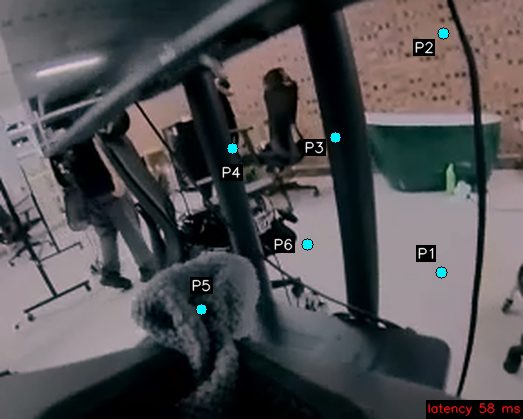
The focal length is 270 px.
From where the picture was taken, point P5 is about 0.10 meters away.
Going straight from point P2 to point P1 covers 2.08 meters.
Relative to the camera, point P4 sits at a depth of 0.44 meters.
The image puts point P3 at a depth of 0.32 meters.
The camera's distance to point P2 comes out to 2.03 meters.
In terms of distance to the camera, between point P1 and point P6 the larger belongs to point P6.
